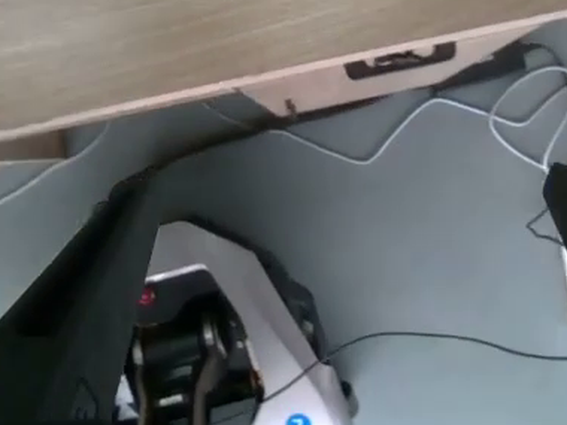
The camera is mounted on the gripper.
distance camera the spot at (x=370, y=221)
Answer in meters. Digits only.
1.118
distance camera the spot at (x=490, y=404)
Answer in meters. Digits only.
1.141
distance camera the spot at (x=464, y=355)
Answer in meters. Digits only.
1.138
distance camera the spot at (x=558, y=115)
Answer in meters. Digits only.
1.060
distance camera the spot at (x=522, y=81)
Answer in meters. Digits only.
1.063
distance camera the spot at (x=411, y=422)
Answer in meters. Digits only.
1.161
